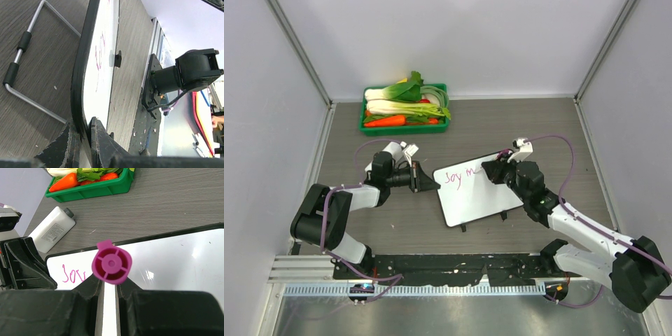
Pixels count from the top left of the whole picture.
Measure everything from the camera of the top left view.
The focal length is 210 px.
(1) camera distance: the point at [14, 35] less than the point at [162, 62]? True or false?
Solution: true
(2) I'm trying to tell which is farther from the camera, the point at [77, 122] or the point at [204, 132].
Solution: Measured from the camera, the farther of the point at [77, 122] and the point at [204, 132] is the point at [204, 132].
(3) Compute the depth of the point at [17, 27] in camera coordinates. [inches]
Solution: The camera is separated from the point at [17, 27] by 9.5 in.
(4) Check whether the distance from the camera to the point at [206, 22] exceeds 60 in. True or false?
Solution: false
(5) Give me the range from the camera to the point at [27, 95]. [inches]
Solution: The z-distance from the camera to the point at [27, 95] is 8.9 in.
